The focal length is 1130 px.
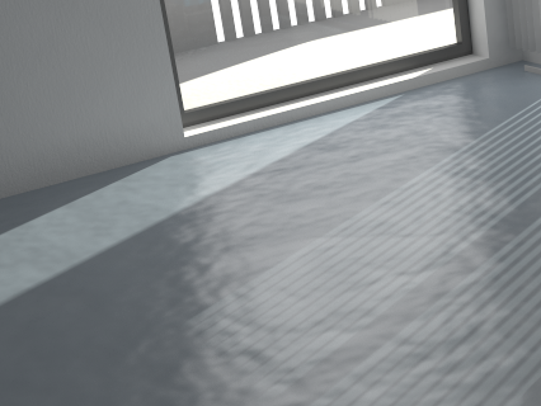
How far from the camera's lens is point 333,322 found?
5.77 m

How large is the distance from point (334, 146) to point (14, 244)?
248 centimetres

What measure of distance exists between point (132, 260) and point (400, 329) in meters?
2.11

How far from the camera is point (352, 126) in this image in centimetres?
913

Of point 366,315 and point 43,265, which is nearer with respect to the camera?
point 366,315

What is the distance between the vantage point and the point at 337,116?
9486 mm

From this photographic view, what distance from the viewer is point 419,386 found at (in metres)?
5.02

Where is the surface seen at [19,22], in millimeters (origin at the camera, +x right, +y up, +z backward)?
(-1821, 1328, -8438)

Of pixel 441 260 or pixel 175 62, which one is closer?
pixel 441 260

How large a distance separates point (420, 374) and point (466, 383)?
24 cm

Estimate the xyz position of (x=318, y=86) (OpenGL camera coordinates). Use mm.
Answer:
(417, 1018, -9845)

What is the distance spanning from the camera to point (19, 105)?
859 centimetres

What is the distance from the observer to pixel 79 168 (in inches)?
350

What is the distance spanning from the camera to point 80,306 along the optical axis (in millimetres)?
6519

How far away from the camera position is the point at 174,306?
630 centimetres

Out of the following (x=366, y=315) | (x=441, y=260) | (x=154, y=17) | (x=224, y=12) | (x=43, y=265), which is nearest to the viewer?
(x=366, y=315)

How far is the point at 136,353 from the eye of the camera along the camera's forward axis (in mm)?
5828

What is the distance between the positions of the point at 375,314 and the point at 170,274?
58.1 inches

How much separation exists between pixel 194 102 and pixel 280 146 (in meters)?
1.02

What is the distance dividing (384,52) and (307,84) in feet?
2.75

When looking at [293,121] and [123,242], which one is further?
[293,121]

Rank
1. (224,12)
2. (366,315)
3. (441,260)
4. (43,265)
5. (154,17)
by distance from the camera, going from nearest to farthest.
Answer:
(366,315) < (441,260) < (43,265) < (154,17) < (224,12)

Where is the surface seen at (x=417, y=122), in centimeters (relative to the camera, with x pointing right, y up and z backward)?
(117, 65, -895)
